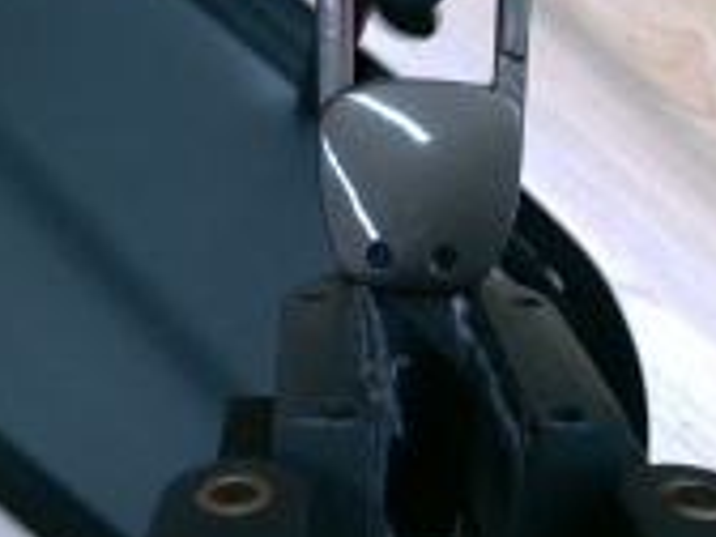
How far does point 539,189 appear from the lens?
29.3 centimetres

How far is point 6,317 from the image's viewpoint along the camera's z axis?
0.260m

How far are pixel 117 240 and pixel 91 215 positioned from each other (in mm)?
10

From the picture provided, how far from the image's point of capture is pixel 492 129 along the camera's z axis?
0.324ft

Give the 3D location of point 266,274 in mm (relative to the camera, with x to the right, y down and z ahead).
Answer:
(-27, 2, 273)

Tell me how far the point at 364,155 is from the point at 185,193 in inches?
7.10

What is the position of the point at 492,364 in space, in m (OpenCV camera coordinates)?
(0.013, 0.010, 0.092)

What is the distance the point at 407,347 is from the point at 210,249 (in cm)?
17.6

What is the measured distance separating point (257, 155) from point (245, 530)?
8.55 inches

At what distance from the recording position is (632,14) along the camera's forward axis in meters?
0.307

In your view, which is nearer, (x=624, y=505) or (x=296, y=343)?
(x=624, y=505)

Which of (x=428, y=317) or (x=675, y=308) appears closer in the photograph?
(x=428, y=317)

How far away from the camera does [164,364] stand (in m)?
0.265

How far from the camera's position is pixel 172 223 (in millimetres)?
271

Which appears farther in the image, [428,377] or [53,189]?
[53,189]

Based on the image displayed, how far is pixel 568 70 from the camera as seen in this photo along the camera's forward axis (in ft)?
0.988

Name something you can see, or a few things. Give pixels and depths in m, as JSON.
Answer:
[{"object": "metal key clip", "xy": [415, 129], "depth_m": 0.099}]

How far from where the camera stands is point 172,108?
275 millimetres
